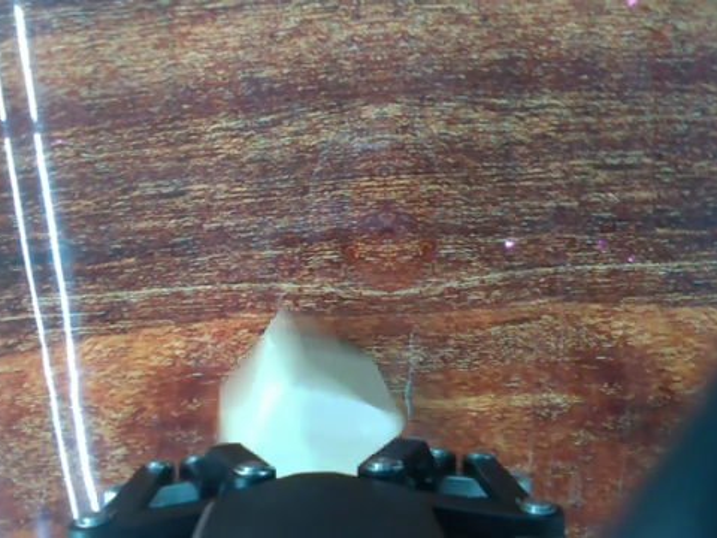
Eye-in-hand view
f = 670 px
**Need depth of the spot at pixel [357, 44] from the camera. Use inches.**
From the viewpoint of this photo, the spot at pixel [357, 44] is 12.6 in away.

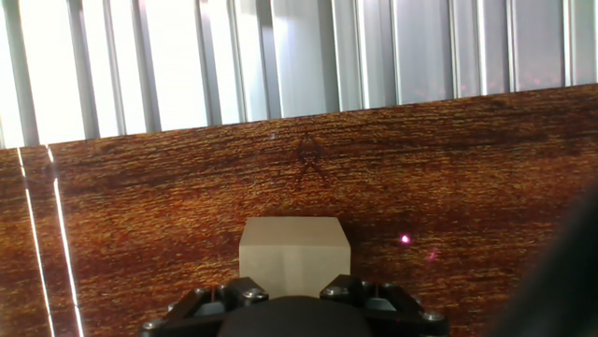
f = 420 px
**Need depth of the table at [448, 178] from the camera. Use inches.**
From the viewpoint of this photo, the table at [448, 178] is 11.4 in away.

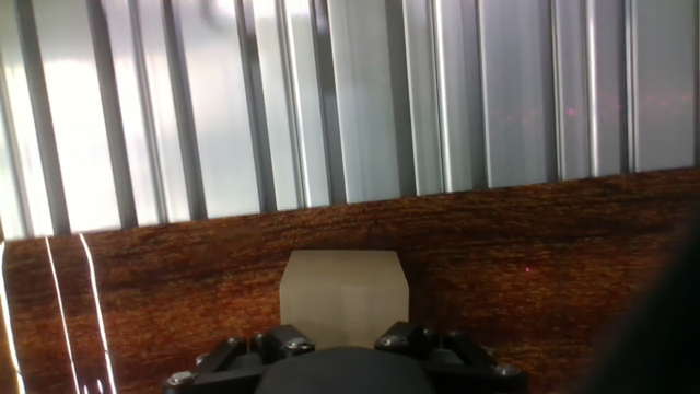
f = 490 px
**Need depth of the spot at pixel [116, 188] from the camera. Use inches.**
From the viewpoint of this photo, the spot at pixel [116, 188] is 11.0 in away.

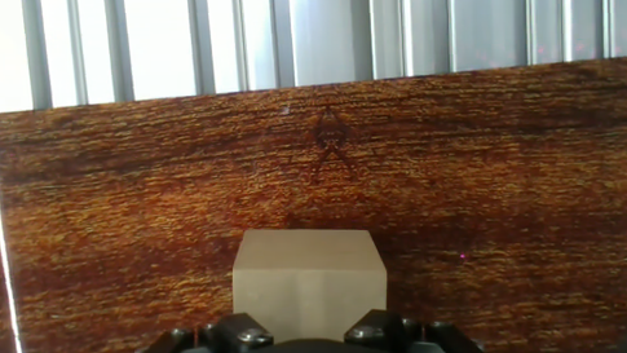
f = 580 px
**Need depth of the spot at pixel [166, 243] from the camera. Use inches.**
From the viewpoint of this photo, the spot at pixel [166, 243] is 11.8 in away.

